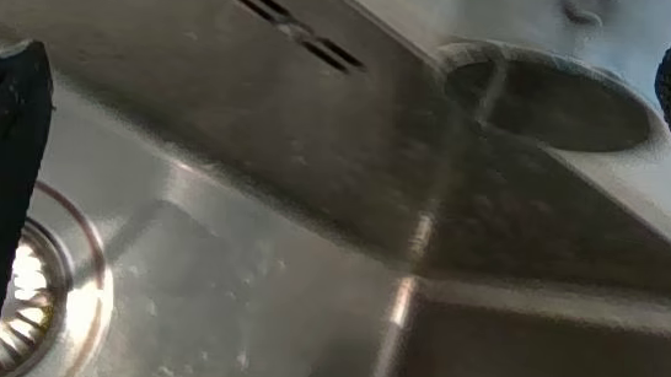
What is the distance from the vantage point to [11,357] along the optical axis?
0.396m

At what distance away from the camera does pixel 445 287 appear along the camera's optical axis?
1.626 ft

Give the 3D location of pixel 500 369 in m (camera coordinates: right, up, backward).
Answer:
(0.088, -0.096, -0.448)

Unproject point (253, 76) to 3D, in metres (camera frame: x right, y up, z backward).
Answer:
(-0.033, 0.045, -0.317)

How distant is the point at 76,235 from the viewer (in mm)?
409

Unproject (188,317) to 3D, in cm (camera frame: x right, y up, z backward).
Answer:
(-8.3, -7.1, -45.4)

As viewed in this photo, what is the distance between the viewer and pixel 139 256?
1.418ft

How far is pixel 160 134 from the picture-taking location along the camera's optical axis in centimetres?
42.1

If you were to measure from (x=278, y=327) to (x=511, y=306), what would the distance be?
0.445 ft

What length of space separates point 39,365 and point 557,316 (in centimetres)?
26.6

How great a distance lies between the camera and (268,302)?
48.2 cm

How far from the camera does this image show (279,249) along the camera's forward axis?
48.4 cm

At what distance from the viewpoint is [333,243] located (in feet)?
1.653

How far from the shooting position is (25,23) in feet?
1.102
